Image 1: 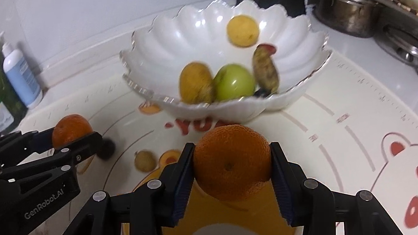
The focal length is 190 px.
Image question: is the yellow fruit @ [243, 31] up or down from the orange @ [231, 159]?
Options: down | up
up
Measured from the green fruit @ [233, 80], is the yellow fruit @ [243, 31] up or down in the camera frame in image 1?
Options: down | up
up
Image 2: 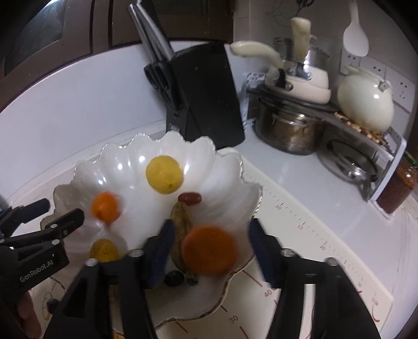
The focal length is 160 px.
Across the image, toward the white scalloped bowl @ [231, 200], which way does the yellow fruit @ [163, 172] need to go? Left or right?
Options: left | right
right
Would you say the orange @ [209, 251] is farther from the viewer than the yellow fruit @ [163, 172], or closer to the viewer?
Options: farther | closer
closer
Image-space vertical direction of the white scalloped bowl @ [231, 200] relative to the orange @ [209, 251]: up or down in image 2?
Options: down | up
up
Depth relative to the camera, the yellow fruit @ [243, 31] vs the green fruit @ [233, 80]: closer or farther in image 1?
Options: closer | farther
farther
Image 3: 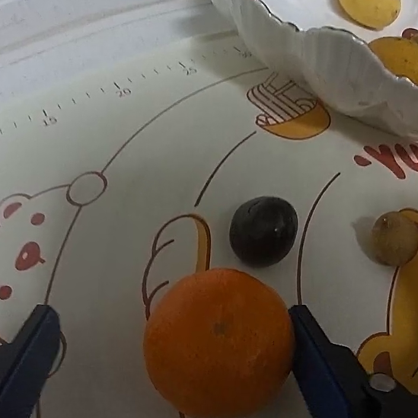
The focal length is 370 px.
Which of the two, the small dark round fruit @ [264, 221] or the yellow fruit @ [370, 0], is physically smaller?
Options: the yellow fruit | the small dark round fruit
the small dark round fruit
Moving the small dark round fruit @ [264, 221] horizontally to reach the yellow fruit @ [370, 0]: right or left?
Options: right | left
right
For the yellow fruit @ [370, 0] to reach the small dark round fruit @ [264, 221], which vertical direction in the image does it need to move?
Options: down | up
down
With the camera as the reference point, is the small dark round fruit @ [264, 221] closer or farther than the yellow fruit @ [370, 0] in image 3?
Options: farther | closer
closer
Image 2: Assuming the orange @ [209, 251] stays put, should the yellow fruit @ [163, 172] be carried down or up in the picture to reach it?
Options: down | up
down
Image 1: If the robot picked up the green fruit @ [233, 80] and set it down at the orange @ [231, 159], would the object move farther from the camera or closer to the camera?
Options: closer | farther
closer
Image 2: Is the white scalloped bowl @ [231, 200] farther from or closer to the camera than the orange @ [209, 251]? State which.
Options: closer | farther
farther
